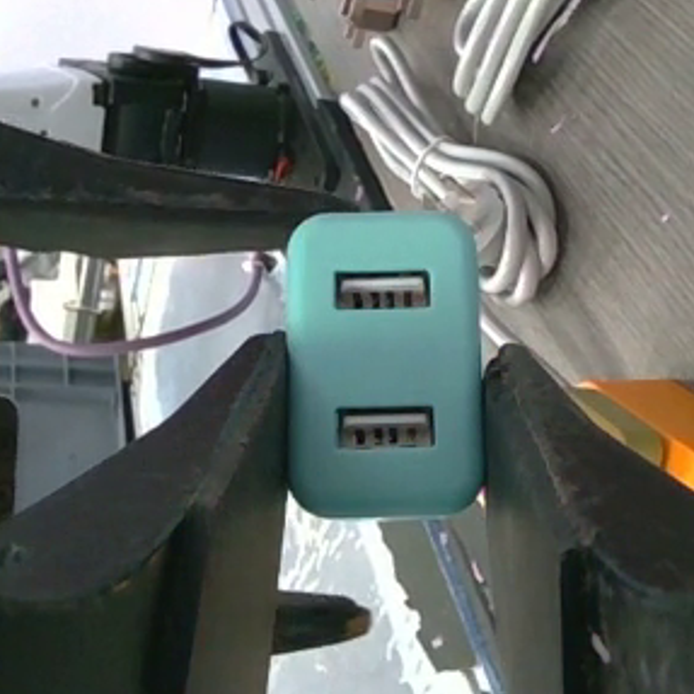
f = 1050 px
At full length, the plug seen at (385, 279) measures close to 39 mm.
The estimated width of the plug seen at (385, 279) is 24 mm.
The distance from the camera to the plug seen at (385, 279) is 136 mm.
